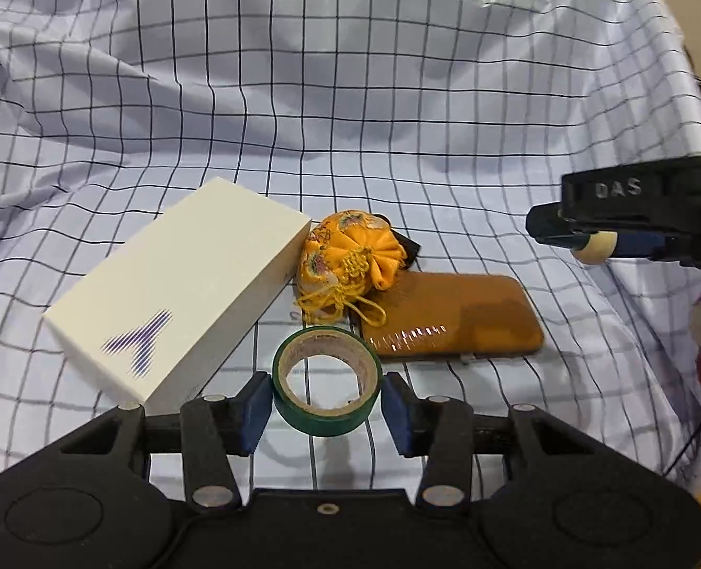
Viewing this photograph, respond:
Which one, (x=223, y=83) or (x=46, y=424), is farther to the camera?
(x=223, y=83)

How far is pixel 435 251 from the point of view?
1.199 ft

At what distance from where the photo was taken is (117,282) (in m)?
0.20

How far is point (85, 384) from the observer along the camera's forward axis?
0.21 meters

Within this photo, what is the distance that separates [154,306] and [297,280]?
0.11 m

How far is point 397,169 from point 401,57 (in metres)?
0.13

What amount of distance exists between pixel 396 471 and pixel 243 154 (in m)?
0.36

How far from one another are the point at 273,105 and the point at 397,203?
172 mm

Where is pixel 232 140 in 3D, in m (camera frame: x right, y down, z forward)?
(-0.128, -0.158, 0.394)

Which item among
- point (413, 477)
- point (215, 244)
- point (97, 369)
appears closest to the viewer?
point (97, 369)

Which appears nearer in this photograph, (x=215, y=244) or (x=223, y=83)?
(x=215, y=244)

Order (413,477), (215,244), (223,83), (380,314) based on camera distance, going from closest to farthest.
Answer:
(413,477)
(215,244)
(380,314)
(223,83)

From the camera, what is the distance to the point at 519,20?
0.35m

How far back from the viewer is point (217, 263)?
0.770ft

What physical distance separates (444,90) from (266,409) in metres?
0.42

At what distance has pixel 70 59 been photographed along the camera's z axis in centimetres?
26.5

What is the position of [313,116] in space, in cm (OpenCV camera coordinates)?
(-4.0, -19.0, 41.0)

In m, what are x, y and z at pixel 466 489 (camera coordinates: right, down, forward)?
(0.021, 0.037, 0.061)

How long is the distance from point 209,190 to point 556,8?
44.7cm

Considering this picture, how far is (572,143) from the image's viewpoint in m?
0.42

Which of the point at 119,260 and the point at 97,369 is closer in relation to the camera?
the point at 97,369

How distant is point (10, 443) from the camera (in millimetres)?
165

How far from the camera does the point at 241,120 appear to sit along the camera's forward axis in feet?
1.23
